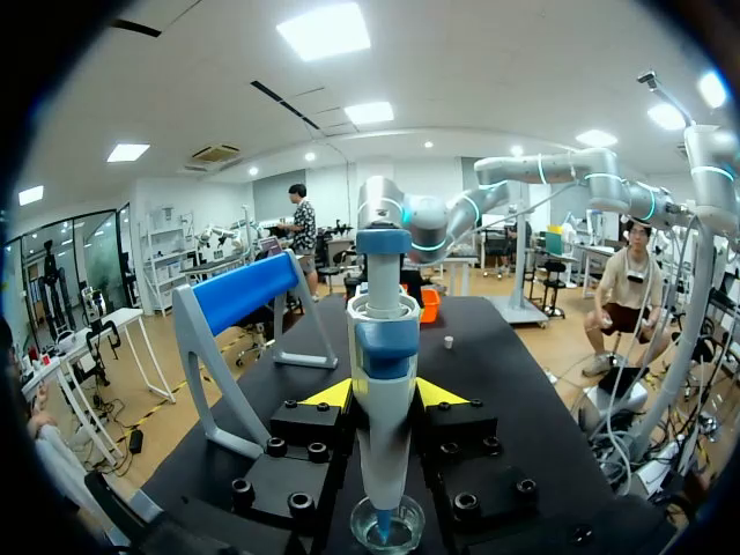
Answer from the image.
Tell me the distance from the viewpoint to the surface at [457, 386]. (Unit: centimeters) 44.7 centimeters.
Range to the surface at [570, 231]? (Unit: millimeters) 3206 millimeters.
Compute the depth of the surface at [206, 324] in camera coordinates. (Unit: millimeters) 232 millimeters.
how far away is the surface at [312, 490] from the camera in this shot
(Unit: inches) 2.0 inches.
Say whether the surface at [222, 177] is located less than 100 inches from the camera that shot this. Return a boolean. False
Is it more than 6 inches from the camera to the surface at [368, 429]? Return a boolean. False
